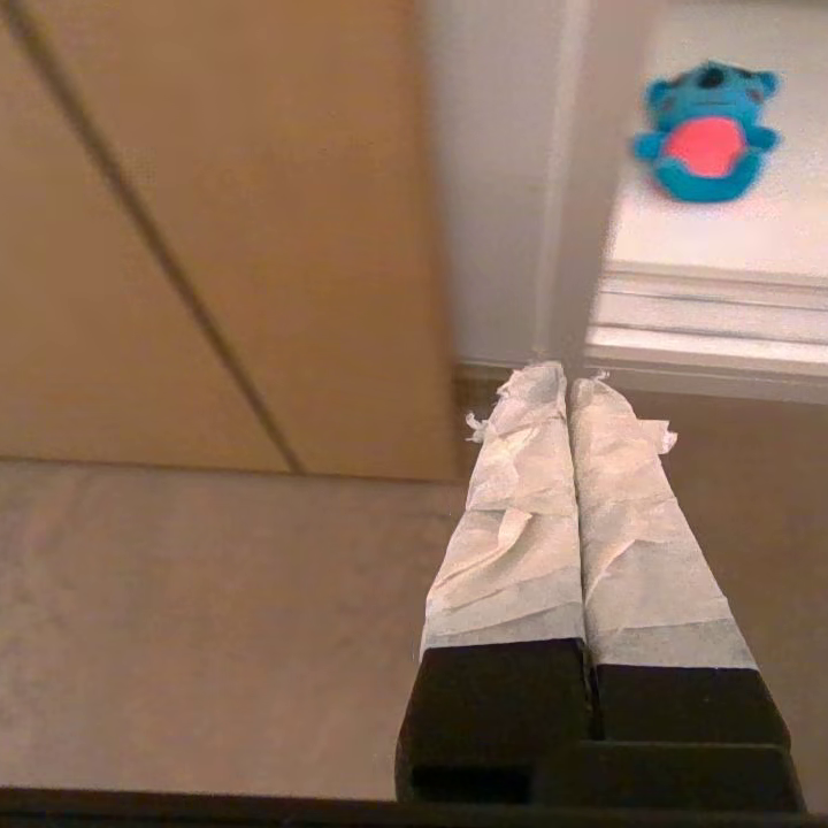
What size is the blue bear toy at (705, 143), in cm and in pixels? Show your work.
Actual span ≈ 15.1 cm
Edges: (694, 201), (721, 63)
Span in pixels = √((721 − 694)² + (201 − 63)²) = 141 px
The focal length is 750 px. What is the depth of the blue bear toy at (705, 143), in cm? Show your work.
Distance from the camera = focal length × actual span / span in pixels = 750 × 15.1 / 141 = 80.3 cm
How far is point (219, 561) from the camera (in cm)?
71.0
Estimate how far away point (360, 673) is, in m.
0.67
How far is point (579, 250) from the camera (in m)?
0.59
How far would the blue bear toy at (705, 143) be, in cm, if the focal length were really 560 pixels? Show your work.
Distance from the camera = focal length × actual span / span in pixels = 560 × 15.1 / 141 = 60.0 cm
